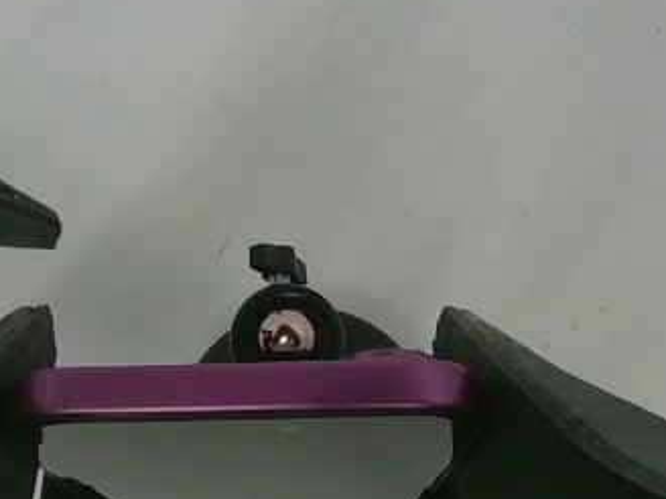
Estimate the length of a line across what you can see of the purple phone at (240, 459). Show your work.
Real span ≈ 6.9 cm
Edge pixels: (45, 471), (452, 447)
Apparent span = √((452 - 45)² + (471 - 447)²) = 408 px
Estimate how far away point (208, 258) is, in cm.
38.8
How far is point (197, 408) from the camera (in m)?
0.11
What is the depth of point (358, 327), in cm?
35.9
